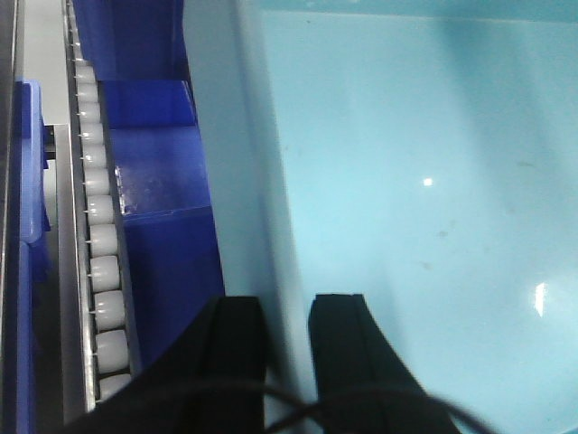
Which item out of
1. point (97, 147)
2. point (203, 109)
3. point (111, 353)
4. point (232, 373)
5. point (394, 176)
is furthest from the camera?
point (97, 147)

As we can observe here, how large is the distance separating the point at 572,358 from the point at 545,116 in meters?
0.129

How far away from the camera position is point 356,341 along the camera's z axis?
89 millimetres

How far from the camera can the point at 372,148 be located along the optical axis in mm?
218

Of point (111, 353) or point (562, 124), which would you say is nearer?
point (562, 124)

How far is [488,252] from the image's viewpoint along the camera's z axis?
224 millimetres

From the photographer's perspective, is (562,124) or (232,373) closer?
(232,373)

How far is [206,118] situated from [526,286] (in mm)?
179

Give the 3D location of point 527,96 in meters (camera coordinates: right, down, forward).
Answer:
(0.140, -0.057, 0.253)

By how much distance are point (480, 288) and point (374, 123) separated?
0.315ft

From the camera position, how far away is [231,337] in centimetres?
9.3

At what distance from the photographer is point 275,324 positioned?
103mm

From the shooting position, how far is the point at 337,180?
0.212 metres

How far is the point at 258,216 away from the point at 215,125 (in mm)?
50

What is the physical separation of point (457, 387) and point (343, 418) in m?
0.158

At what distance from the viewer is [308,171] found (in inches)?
8.24

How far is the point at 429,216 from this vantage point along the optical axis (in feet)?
0.718

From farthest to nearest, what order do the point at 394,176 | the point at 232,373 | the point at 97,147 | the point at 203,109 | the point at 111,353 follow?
the point at 97,147 > the point at 111,353 > the point at 394,176 > the point at 203,109 > the point at 232,373

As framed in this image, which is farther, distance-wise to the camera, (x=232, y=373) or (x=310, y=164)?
(x=310, y=164)

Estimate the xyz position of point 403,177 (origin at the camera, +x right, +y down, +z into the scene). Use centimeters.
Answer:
(6.1, -1.0, 21.9)

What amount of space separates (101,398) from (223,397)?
0.324 m

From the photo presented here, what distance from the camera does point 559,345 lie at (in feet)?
0.739

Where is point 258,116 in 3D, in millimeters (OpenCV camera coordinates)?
(-5, -21, 113)
